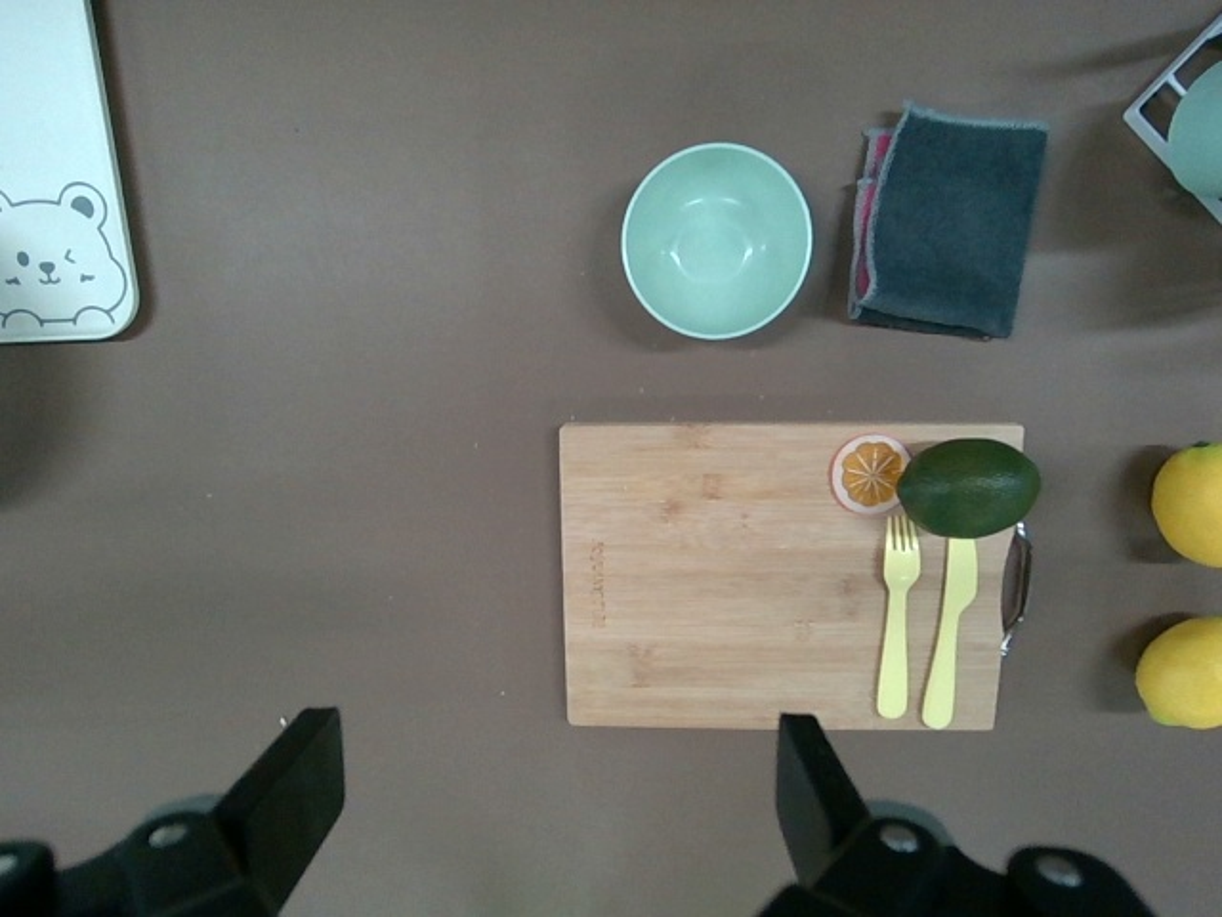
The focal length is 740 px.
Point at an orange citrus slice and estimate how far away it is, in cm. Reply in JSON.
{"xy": [867, 467], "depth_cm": 52.3}
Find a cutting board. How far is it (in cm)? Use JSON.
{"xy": [728, 593], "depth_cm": 55.3}
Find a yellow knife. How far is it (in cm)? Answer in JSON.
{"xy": [961, 549], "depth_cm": 53.2}
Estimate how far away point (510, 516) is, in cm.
56.5
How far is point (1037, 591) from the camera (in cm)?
55.2
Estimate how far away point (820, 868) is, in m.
0.116
